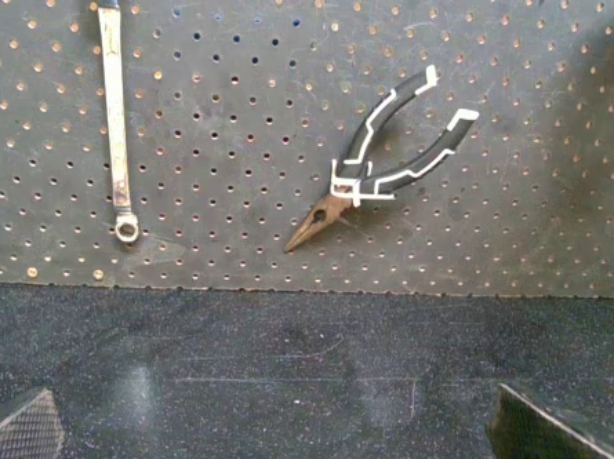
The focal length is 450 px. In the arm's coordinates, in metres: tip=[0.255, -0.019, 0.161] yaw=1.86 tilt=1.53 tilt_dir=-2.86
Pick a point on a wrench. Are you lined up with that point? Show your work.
Wrench: pixel (117, 116)
Spot straight below the gripper: below the image
Error right in the image ≈ -0.114 m
Error up in the image ≈ 0.236 m
Image right, in the arm's axes = (cos(yaw), sin(yaw)) = (cos(1.86), sin(1.86)) = (-0.285, 0.958)
Image up, in the arm's axes = (-sin(yaw), cos(yaw)) = (-0.958, -0.285)
Move = error right × image right + error up × image up = -0.114 × (-0.285, 0.958) + 0.236 × (-0.958, -0.285) = (-0.194, -0.176) m
Goal = tip + move = (0.255, -0.019) + (-0.194, -0.176) = (0.061, -0.195) m
Distance to move = √((-0.194)² + (-0.176)²) = 0.262 m
Lined up (within 0.02 m)? 0.262 ≥ 0.02, so no
